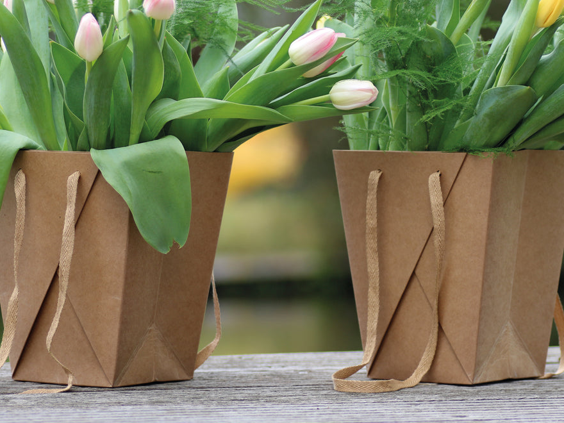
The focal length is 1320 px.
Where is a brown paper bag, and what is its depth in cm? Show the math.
Pixel: (473, 260)
Edge pixels: (451, 152), (472, 382)
Apparent size = √((472 - 451)² + (382 - 152)²) = 231 px
Actual size ≈ 20.0 cm
Distance = focal length · actual size / apparent size = 1320 · 20.0 / 231 = 114.3 cm
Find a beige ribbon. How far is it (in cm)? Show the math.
Pixel: (60, 291)
Edge pixels: (41, 393), (72, 174)
Apparent size = √((72 - 41)² + (393 - 174)²) = 221 px
Actual size ≈ 18.1 cm
Distance = focal length · actual size / apparent size = 1320 · 18.1 / 221 = 108.1 cm
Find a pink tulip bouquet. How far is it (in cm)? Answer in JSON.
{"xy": [106, 81], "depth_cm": 106.2}
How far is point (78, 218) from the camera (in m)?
1.087
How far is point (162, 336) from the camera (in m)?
1.131
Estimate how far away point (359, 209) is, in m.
1.168
